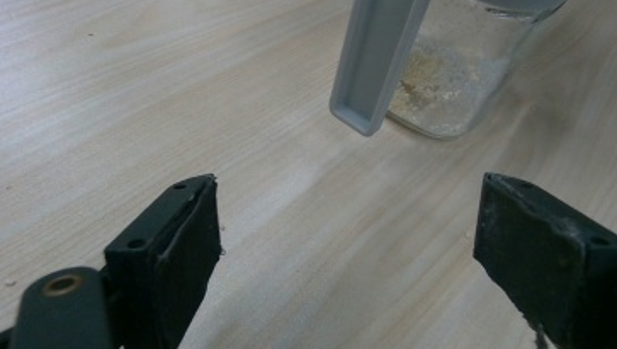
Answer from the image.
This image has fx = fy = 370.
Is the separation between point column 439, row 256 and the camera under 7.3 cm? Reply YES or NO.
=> NO
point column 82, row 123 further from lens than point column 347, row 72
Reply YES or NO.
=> YES
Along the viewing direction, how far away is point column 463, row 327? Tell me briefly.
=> Around 12.5 cm.
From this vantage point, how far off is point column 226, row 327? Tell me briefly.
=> Maybe 11.8 cm.
